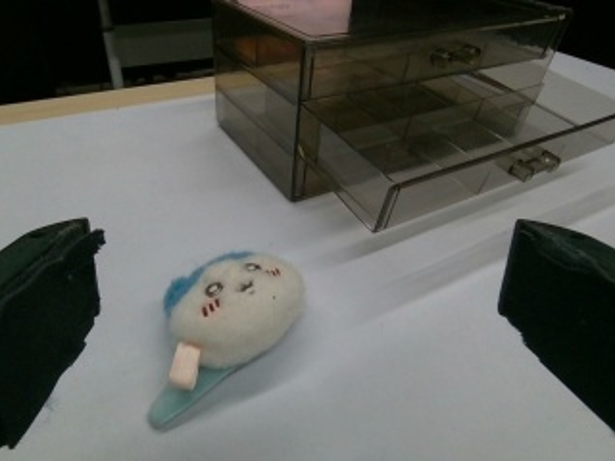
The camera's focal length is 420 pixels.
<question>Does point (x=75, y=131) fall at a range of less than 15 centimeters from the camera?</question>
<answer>no</answer>
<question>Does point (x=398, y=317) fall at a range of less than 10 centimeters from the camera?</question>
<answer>no</answer>
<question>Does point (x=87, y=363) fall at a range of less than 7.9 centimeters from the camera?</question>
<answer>no</answer>
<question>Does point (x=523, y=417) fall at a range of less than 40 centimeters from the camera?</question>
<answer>yes</answer>
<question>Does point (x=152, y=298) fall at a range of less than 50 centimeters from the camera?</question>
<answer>yes</answer>
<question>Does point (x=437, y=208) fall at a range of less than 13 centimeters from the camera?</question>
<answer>no</answer>
